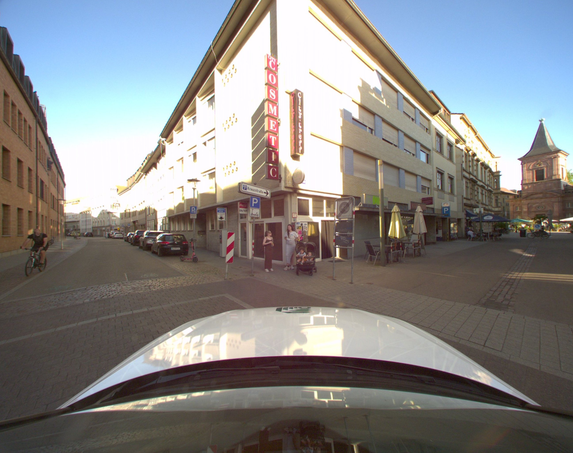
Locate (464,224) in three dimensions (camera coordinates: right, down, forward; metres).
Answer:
(22.37, -0.10, 27.59)

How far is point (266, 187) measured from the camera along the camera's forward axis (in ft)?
32.7

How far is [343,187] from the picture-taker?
10.9 meters

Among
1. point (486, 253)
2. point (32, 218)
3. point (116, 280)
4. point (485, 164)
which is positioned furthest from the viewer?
point (485, 164)

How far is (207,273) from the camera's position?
8.12 m

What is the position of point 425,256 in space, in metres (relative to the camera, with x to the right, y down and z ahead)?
(7.41, 1.68, 11.73)

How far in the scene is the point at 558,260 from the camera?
10233mm

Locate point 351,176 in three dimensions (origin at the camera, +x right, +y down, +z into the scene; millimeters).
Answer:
(3260, -2534, 11380)

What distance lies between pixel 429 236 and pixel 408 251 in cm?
834

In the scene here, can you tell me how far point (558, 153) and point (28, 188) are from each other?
341 ft

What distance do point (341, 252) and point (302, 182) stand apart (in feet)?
15.8

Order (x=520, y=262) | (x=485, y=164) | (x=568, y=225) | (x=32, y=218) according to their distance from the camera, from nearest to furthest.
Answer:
(x=520, y=262) < (x=32, y=218) < (x=485, y=164) < (x=568, y=225)

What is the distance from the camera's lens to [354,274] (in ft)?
24.6

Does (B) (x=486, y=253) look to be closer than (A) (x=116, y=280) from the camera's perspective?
No

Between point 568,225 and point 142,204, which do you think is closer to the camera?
point 142,204

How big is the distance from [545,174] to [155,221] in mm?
96594

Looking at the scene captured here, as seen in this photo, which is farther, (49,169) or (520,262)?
(49,169)

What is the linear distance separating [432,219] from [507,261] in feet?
35.4

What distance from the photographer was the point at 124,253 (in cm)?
1503

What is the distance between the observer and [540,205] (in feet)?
200

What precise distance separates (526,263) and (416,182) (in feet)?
31.1

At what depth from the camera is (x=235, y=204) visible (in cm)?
1238

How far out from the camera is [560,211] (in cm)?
5775
